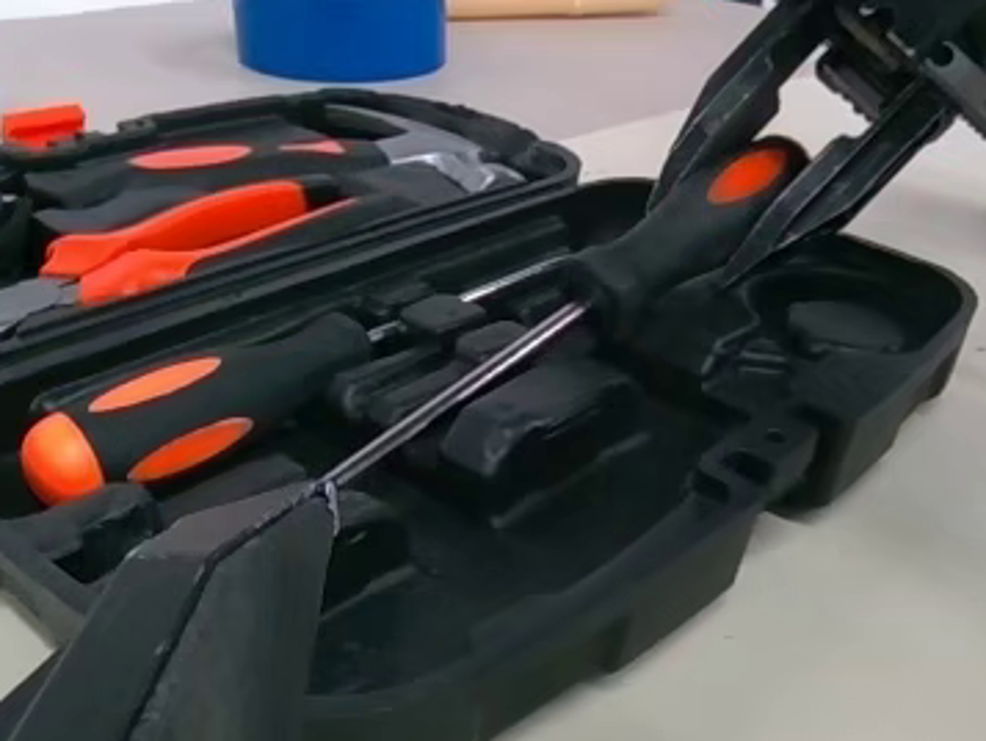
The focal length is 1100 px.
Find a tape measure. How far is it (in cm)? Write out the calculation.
Position in the image: (341, 20)
Endpoints: (236, 22), (443, 22)
Size in the image = 443 - 236 = 207 px
Actual size: about 10.7 cm
Distance from the camera = focal length * actual size / size in the image = 1100 * 10.7 / 207 = 56.9 cm
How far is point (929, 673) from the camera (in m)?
0.206
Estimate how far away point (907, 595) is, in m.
0.226
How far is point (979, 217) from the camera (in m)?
0.440
